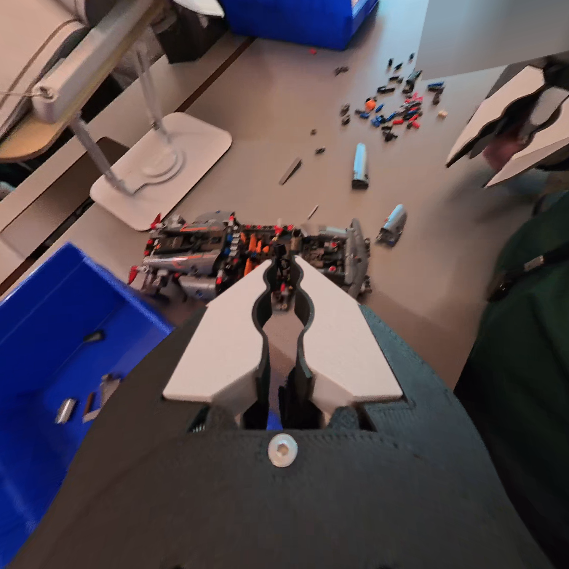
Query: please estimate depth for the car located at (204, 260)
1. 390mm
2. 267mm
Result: 2. 267mm
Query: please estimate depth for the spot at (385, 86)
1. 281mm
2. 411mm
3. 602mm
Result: 2. 411mm
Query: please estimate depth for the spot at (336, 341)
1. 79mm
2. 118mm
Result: 1. 79mm
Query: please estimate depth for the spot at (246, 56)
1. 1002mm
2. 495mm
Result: 2. 495mm
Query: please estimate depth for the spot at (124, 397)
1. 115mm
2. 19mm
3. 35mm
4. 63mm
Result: 4. 63mm
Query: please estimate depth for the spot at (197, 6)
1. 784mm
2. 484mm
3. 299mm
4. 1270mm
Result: 3. 299mm
